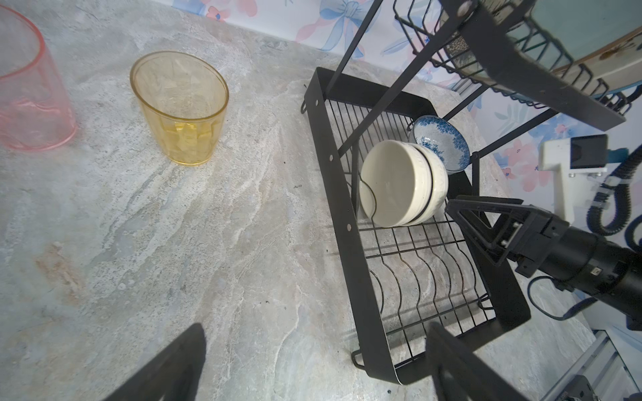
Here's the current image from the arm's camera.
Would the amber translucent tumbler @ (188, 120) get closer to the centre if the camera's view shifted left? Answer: yes
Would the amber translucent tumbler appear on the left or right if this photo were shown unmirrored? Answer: left
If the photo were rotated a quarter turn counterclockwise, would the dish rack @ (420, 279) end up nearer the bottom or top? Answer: top
